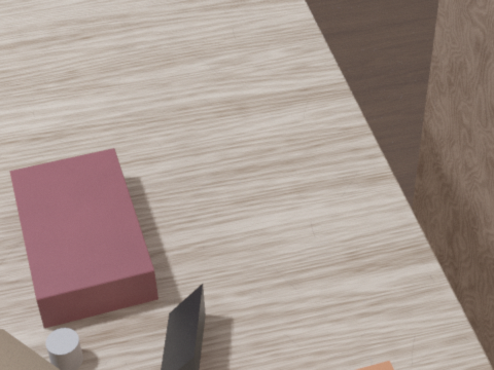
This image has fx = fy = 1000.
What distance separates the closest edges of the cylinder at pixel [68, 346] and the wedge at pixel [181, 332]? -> Approximately 6.9 cm.
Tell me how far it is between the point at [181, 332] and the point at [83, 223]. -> Approximately 15.1 cm.
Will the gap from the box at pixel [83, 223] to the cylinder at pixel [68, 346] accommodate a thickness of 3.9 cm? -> No.
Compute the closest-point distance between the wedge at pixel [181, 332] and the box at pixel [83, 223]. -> Approximately 1.9 cm.
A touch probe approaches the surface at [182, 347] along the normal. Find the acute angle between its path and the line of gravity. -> Approximately 53°.
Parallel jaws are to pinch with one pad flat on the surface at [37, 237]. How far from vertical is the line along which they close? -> Approximately 0°.
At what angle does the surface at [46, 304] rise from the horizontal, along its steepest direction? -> Approximately 90°.
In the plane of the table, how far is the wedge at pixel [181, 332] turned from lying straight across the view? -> Approximately 87°.
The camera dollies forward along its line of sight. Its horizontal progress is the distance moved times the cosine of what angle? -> Approximately 44°.
